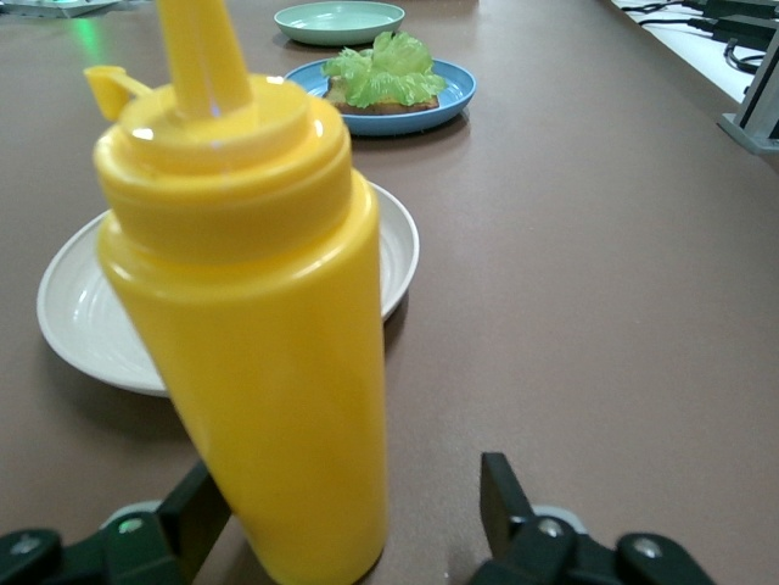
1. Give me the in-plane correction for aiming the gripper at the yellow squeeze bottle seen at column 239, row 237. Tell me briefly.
It needs 12 millimetres left and 79 millimetres up.
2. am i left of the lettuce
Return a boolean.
true
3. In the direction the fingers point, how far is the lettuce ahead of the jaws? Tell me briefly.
329 millimetres forward.
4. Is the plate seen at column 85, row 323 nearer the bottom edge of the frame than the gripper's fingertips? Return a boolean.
False.
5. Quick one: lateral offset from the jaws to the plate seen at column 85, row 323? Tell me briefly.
About 139 millimetres left.
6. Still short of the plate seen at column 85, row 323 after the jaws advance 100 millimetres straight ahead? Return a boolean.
false
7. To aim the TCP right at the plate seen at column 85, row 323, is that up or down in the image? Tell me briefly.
Go up.
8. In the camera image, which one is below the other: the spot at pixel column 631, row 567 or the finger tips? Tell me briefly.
The spot at pixel column 631, row 567 appears below the finger tips in the camera image.
